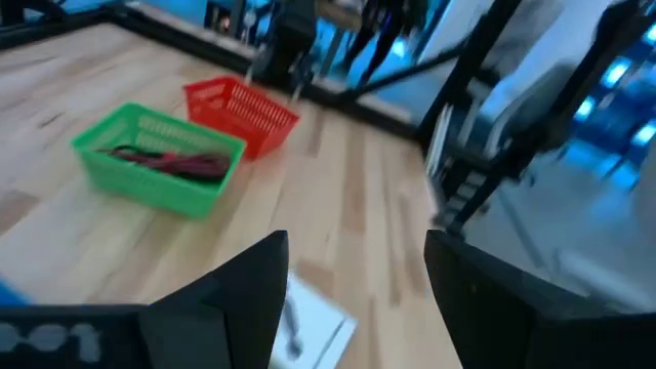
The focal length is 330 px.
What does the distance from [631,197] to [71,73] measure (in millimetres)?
4735

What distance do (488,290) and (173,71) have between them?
27.14 inches

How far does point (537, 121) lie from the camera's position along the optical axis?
736 millimetres

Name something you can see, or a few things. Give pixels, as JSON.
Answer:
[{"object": "dark red cable", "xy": [168, 162]}]

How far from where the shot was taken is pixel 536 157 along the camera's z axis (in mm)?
761

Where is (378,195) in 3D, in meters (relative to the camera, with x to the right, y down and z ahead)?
(0.082, 0.012, 0.564)

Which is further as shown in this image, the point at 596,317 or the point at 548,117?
the point at 548,117

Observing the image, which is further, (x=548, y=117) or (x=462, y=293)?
(x=548, y=117)

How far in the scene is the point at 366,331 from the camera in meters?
0.353

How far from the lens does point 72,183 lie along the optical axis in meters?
0.354

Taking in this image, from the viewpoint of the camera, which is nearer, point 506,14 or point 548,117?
point 506,14

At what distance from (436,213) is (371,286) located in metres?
0.243

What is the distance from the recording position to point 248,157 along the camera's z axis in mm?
499

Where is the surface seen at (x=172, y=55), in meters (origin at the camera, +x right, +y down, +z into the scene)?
(-0.321, -0.269, 0.671)

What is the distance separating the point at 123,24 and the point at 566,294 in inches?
33.87

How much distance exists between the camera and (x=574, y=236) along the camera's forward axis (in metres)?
2.771

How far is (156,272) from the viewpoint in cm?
31.5

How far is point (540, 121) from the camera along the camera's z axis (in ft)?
2.403
